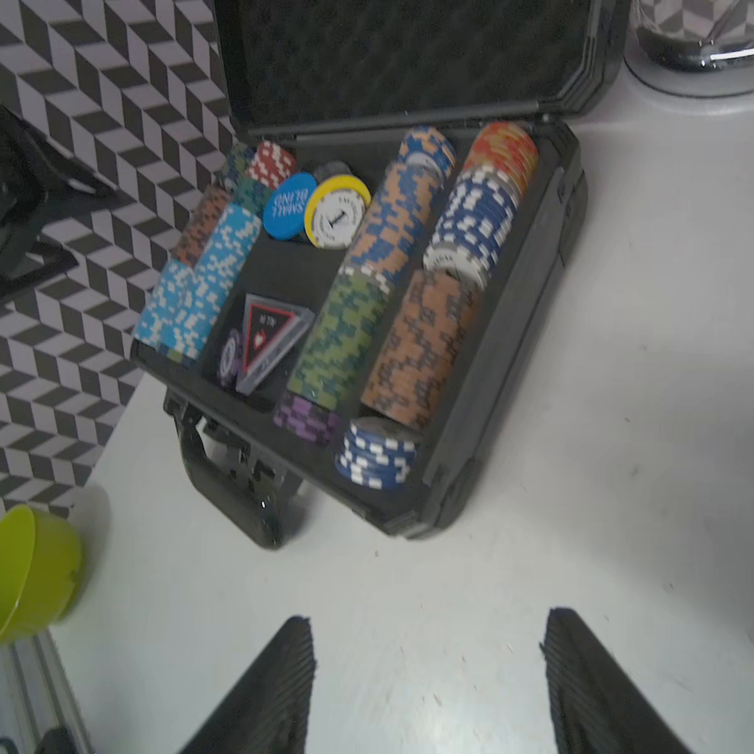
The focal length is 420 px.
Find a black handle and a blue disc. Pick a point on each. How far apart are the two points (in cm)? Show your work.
Black handle: at (244, 496), depth: about 29.7 cm
Blue disc: at (286, 208), depth: about 32.3 cm
Difference across the image: about 20.1 cm
Depth difference = 32.3 - 29.7 = 2.6 cm
Straight-line distance = sqrt(difference across the image^2 + depth difference^2) = sqrt(20.1^2 + 2.6^2) = 20.3 cm
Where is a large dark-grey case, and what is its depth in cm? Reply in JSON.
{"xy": [340, 71], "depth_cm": 30.7}
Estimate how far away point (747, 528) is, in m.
0.170
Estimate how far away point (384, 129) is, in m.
0.288
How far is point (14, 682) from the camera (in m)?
0.400
